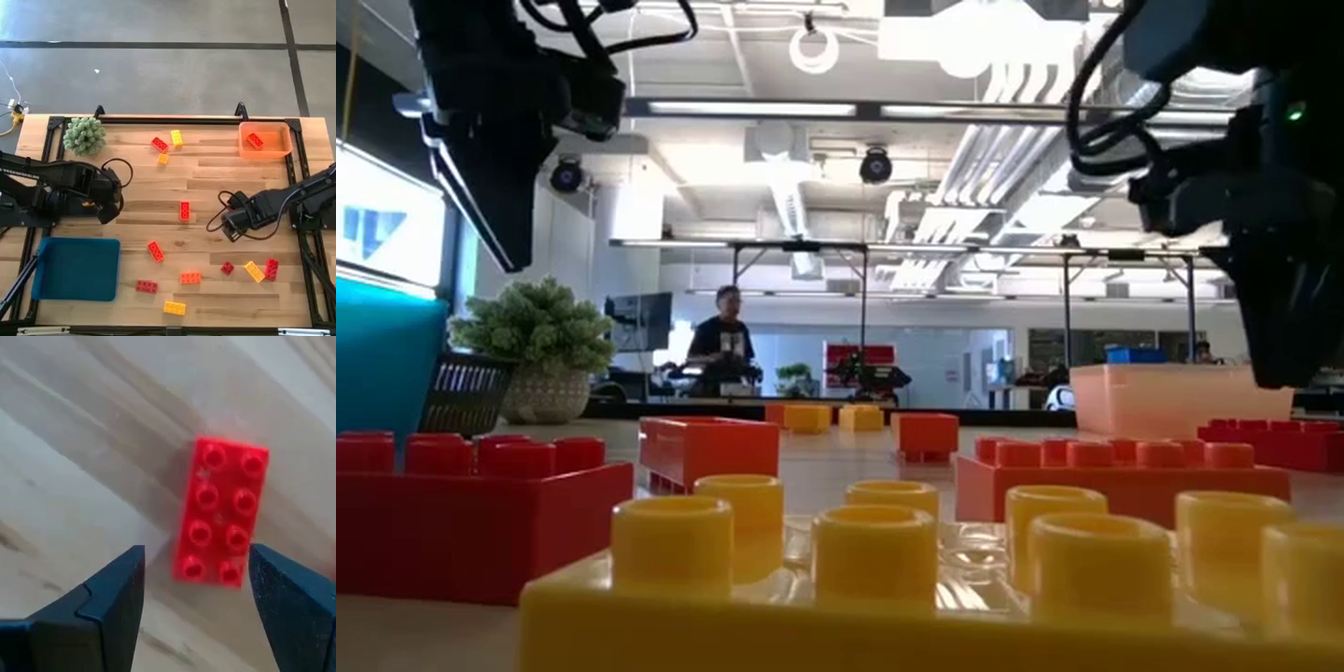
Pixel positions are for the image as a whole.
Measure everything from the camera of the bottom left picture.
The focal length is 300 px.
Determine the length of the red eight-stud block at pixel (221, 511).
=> Somewhere around 0.063m.
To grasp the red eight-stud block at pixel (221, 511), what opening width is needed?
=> Around 0.032m across.
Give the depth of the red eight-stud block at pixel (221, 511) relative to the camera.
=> That's 0.129m.
